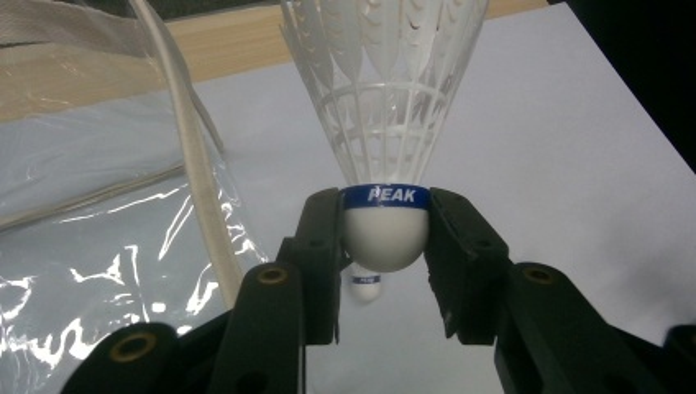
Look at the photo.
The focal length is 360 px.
| camera-to-pixel x=46, y=74 distance | 33.7 cm. |
| lens-to-pixel x=76, y=358 distance | 27.2 cm. |
| pixel x=627, y=86 distance to camera | 56.4 cm. |
| depth of pixel x=225, y=209 | 33.0 cm. |
| pixel x=575, y=28/pixel x=196, y=61 closer to camera | Pixel x=196, y=61. |
| depth at pixel x=43, y=334 | 27.2 cm. |
